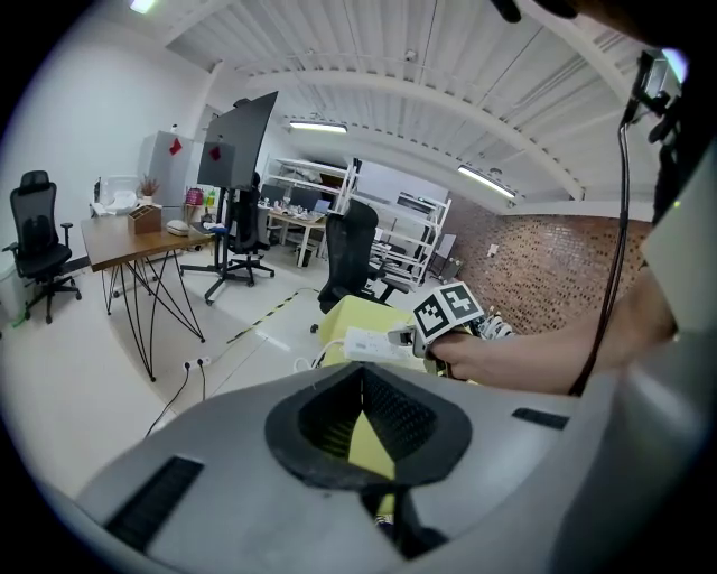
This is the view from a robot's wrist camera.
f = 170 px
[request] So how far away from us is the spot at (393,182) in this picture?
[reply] around 4.827 meters
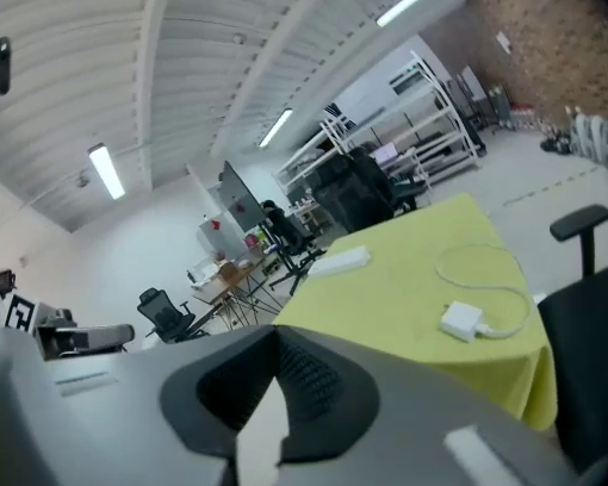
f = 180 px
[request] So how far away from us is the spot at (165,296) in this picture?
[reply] around 2.233 meters
